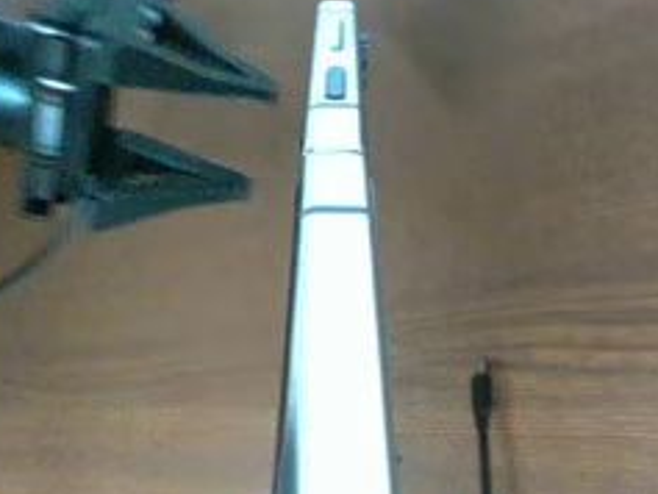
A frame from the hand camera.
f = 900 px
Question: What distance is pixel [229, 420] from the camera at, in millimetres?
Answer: That's 531 mm.

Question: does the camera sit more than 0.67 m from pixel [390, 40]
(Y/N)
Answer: N.

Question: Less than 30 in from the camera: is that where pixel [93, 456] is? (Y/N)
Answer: Y.

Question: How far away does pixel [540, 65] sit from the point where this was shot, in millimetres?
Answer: The camera is 431 mm from pixel [540, 65].

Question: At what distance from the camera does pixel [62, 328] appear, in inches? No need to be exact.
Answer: Maybe 27 in.

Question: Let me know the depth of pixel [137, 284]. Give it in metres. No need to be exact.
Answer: Close to 0.63 m.

